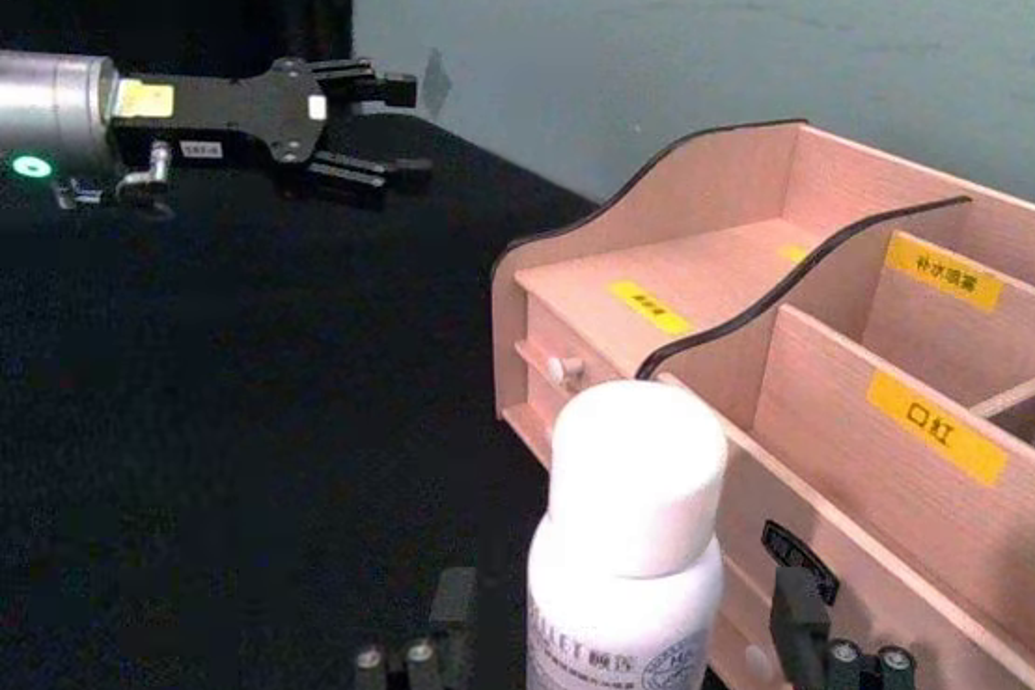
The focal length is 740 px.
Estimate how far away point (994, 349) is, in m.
0.274
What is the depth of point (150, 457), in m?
0.345
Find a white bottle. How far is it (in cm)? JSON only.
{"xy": [623, 571], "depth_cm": 14.6}
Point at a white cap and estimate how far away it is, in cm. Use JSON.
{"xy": [640, 450], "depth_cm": 14.3}
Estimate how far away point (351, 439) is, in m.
0.365
